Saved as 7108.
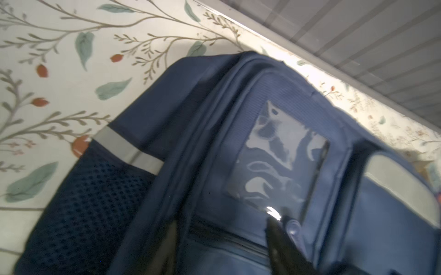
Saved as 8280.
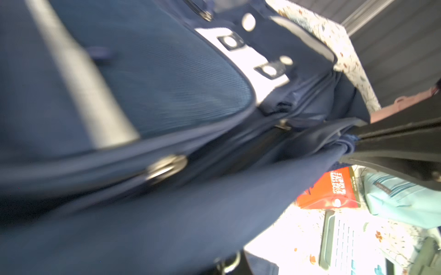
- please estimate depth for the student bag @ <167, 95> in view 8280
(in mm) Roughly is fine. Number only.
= 79
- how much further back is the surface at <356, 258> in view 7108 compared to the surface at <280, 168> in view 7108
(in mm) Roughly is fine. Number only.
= 22
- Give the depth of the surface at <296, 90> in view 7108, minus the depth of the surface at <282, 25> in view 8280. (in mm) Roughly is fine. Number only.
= -94
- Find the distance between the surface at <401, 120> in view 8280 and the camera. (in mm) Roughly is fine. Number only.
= 96
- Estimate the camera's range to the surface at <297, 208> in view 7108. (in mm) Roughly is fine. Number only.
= 118
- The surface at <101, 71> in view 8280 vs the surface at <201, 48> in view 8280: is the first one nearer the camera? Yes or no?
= Yes
